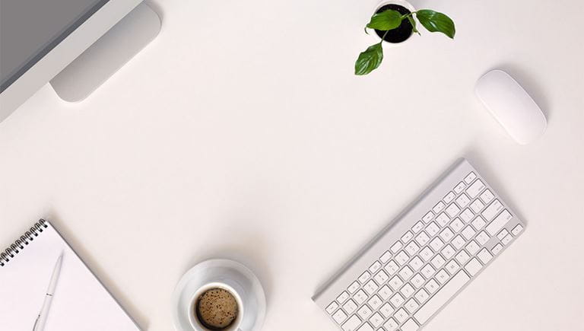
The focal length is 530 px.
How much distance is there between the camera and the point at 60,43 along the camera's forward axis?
0.63 metres

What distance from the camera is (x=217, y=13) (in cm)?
82

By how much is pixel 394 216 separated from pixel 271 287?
0.22m

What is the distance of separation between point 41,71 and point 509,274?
0.73m

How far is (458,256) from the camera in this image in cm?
82

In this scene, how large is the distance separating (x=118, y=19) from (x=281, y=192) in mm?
337

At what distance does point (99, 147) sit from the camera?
0.81m

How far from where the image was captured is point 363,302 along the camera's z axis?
813 mm

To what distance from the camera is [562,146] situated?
84 centimetres

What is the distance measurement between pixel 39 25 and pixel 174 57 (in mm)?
241

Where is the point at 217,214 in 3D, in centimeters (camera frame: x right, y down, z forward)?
(-11, 8, 82)

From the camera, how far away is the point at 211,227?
0.82 metres

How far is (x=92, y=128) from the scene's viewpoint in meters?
0.81

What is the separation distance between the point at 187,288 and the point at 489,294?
47 cm

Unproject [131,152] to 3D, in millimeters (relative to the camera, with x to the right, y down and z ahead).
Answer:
(-243, -20, 812)

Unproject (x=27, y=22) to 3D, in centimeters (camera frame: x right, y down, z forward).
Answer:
(-29, -16, 59)

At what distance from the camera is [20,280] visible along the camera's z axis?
79 cm

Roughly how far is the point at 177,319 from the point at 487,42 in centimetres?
64
